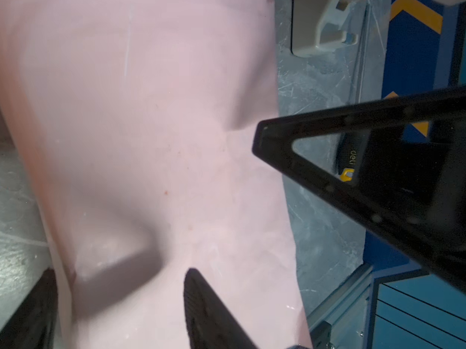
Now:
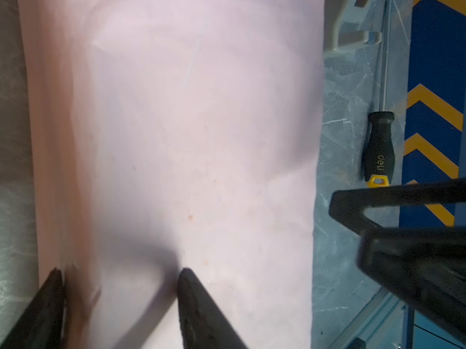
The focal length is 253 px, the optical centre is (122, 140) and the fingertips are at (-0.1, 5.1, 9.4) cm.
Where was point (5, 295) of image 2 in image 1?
[11, 235]
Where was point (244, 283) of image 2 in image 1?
[224, 234]
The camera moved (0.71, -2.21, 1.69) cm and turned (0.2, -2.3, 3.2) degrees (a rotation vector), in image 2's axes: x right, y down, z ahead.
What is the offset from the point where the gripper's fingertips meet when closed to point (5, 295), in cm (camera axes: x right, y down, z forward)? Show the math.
Same point in image 1: (11, 235)
Lens distortion: small
Corrected for the turn = (11, 235) rotated by (-0.2, 2.3, -3.2) degrees = (28, 240)
Shift in y = 240 − 295 = -55 px
Pixels from centre = 240 − 140 = 100 px
Depth = (focal length × move down − pixels from centre × move ahead) / shift = (253 × (-2.21) − 100 × 1.69) / (-55) = (-559.13 − 169) / (-55) = -728.13 / (-55) = 13.2 cm
Right of the camera ≈ -6.1 cm
Down from the camera ≈ 7.6 cm
Offset = (right, down, depth) − fingertips = (-6.1, 7.6, 13.2) − (-0.1, 5.1, 9.4) = (-6.0, 2.5, 3.8) cm
Between the fingers? no
